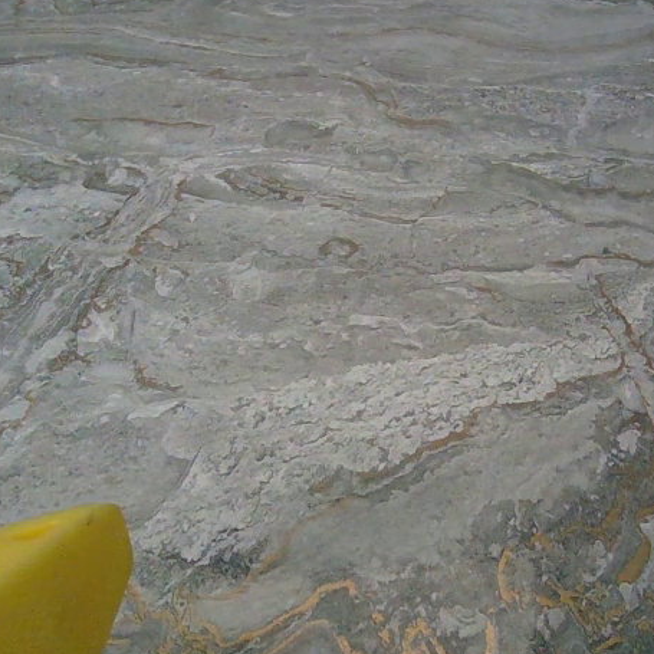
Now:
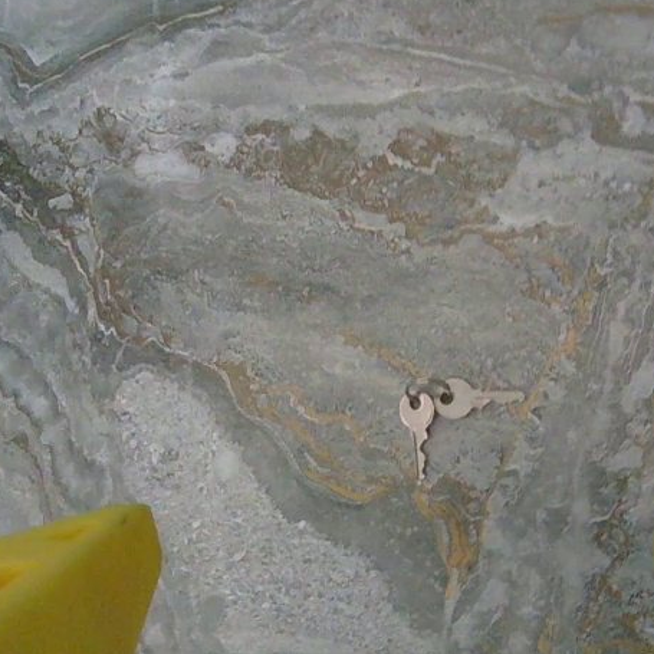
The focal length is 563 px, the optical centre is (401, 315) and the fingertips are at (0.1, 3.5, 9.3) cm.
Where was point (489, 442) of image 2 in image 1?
out of view
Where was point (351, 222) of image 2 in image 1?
out of view
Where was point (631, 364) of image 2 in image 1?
[48, 333]
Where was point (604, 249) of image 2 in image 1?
[61, 252]
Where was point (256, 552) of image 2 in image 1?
out of view
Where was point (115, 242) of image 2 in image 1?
out of view
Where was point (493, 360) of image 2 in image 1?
out of view
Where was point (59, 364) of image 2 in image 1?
out of view
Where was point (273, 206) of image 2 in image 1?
out of view
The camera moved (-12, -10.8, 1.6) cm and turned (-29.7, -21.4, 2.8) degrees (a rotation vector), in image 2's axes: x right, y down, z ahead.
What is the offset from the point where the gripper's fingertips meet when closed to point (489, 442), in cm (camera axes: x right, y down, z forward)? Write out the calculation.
In image 1: out of view, so can't triangulate
Depth ≈ 18.9 cm
Right of the camera = (x - centre x) · depth / focal length = (489 - 401) · 18.9 / 563 = 3.0 cm
Down from the camera = (y - centre y) · depth / focal length = (442 - 315) · 18.9 / 563 = 4.3 cm
Offset = (right, down, depth) - fingertips = (3.0, 4.3, 18.9) - (0.1, 3.5, 9.3) = (2.9, 0.8, 9.6) cm
Is that point where the fingertips would close? no
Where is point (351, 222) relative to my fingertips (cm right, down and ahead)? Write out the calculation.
In image 1: out of view, so can't triangulate
Depth ≈ 21.9 cm
Right of the camera = (x - centre x) · depth / focal length = (351 - 401) · 21.9 / 563 = -1.9 cm
Down from the camera = (y - centre y) · depth / focal length = (222 - 315) · 21.9 / 563 = -3.6 cm
Offset = (right, down, depth) - fingertips = (-1.9, -3.6, 21.9) - (0.1, 3.5, 9.3) = (-2.0, -7.1, 12.6) cm
Is that point where the fingertips would close? no
